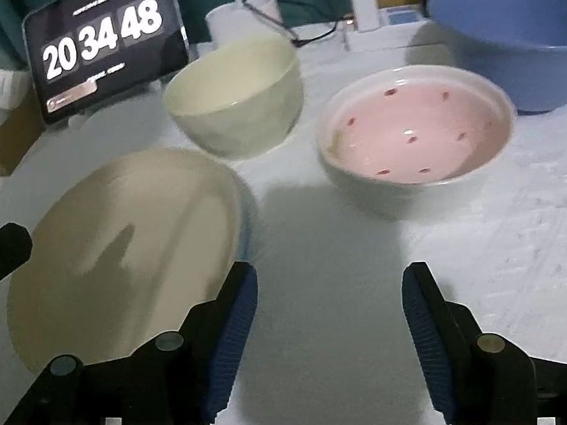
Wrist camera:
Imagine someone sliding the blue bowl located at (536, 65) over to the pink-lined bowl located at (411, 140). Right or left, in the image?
left
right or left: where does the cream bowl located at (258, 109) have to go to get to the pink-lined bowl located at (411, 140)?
right
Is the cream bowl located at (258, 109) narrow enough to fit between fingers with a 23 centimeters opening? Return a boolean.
true
